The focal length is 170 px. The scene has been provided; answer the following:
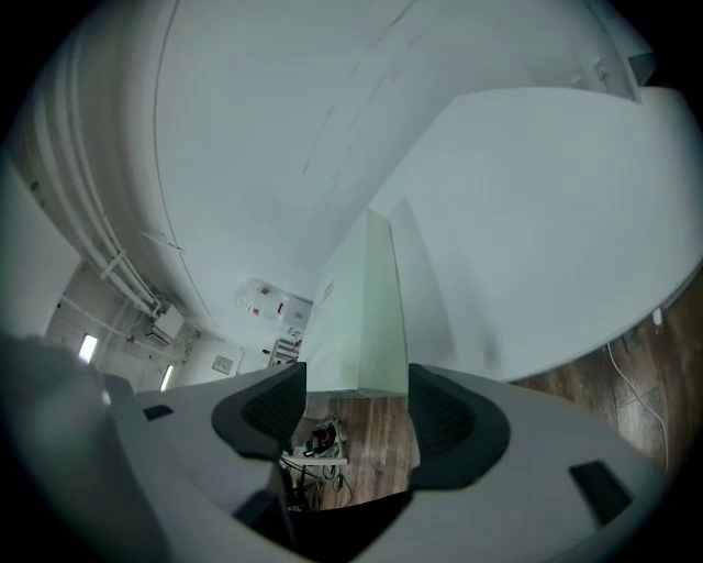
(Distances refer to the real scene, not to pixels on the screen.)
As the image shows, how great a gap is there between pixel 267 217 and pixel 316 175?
0.397m

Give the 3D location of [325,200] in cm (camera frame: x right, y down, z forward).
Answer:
(-13.4, -39.0, 75.9)

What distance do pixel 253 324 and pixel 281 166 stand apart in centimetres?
234.6

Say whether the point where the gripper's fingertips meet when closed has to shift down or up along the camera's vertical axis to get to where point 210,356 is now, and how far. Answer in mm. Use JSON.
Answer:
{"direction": "down", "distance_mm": 2153}

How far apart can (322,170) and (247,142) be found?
14.72 inches

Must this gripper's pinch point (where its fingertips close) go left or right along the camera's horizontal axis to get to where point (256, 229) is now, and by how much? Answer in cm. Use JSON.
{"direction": "left", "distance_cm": 59.6}

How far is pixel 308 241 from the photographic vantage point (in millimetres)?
971

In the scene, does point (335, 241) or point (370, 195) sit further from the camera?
point (335, 241)

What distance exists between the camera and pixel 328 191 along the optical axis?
72.1 centimetres

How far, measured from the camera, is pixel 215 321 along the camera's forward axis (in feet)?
8.561

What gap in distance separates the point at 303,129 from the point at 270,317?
4.570ft

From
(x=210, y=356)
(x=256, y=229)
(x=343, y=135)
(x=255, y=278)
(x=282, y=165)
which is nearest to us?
(x=343, y=135)

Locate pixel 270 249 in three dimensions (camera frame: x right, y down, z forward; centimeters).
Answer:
(-56.1, -21.2, 104.9)

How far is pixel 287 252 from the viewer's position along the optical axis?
3.478 ft

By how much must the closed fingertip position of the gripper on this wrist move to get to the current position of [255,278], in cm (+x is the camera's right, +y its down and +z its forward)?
(-85.2, -6.6, 122.3)

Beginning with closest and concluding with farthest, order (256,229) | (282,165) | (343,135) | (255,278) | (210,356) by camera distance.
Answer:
(343,135), (282,165), (256,229), (255,278), (210,356)

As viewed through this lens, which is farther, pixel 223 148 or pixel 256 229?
pixel 256 229

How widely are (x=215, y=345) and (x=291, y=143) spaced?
5.610m

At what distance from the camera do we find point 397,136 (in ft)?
1.641

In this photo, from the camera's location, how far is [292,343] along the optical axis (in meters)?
2.684

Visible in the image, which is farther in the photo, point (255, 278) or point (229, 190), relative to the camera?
point (255, 278)

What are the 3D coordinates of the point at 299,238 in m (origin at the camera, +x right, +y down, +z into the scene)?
(-0.326, -0.256, 0.958)

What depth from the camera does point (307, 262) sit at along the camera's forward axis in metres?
1.110

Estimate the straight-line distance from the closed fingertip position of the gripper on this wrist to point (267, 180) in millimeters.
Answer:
890

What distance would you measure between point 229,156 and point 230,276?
1123mm

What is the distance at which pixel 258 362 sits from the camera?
13.890 feet

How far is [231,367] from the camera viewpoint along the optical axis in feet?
12.568
